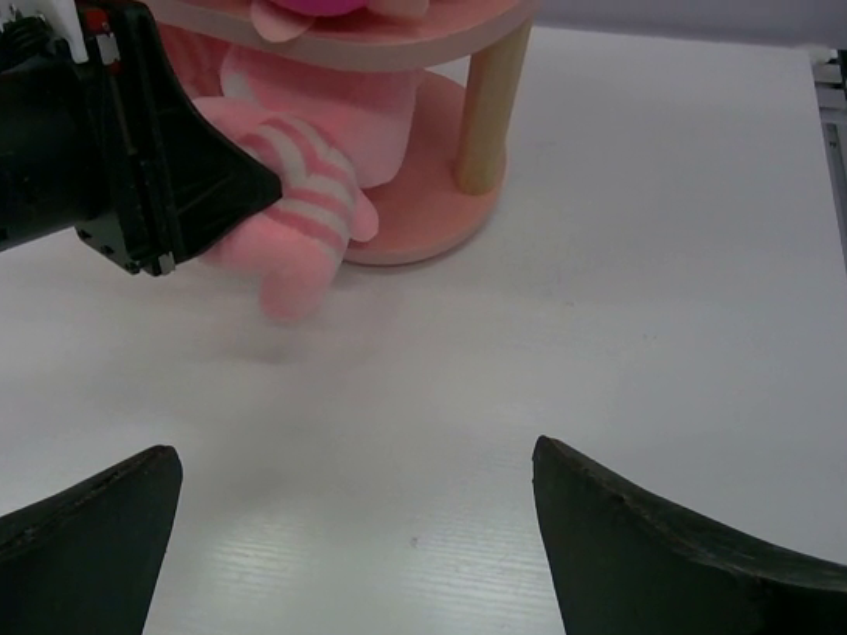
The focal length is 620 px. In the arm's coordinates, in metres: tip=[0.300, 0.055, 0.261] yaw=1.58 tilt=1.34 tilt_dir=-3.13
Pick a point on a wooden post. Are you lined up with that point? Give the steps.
Wooden post: pixel (494, 73)
Going straight down, the gripper lands at: (381, 588)
Offset right in the image ≈ 0.070 m
Offset up in the image ≈ 0.255 m
Image right, in the arm's axes = (cos(yaw), sin(yaw)) = (cos(1.58), sin(1.58)) = (-0.009, 1.000)
Image up, in the arm's axes = (-sin(yaw), cos(yaw)) = (-1.000, -0.009)
Move = offset right × image right + offset up × image up = 0.070 × (-0.009, 1.000) + 0.255 × (-1.000, -0.009) = (-0.256, 0.068) m
Target = tip + move = (0.300, 0.055) + (-0.256, 0.068) = (0.044, 0.123) m
Length of the move = √((-0.256)² + 0.068²) = 0.265 m
Lined up (within 0.02 m)? 0.265 ≥ 0.02, so no
